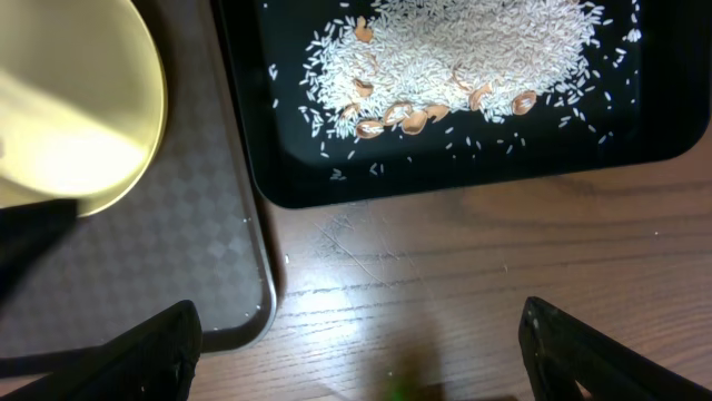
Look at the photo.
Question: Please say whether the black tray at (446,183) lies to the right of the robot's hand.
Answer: yes

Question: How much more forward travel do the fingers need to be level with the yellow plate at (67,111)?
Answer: 7.7 inches

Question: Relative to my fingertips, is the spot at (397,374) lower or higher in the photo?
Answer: lower

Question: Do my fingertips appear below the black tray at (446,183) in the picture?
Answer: yes

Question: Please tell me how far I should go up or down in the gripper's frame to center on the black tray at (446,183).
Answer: down 0.9 inches

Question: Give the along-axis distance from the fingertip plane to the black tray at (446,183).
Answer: 6.4 inches

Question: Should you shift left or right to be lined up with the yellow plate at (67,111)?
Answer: left

